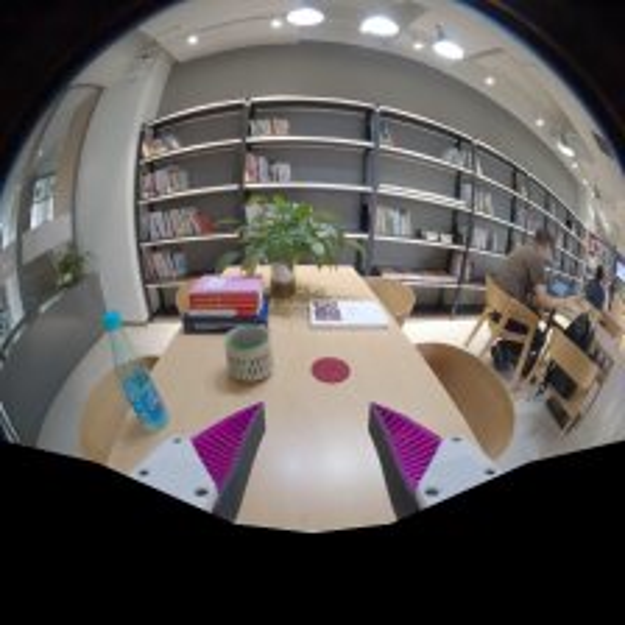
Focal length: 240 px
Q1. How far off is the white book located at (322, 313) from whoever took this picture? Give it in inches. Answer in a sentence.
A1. The distance from the camera to the white book located at (322, 313) is 29.5 inches.

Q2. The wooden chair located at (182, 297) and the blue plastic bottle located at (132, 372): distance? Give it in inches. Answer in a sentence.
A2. In the real scene, the wooden chair located at (182, 297) and the blue plastic bottle located at (132, 372) are separated by 29.4 inches, point to point.

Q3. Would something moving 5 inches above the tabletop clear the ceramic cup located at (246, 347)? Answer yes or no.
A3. yes

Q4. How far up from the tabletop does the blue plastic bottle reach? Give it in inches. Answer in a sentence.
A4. In this pose, the height of the blue plastic bottle is 8.7 inches.

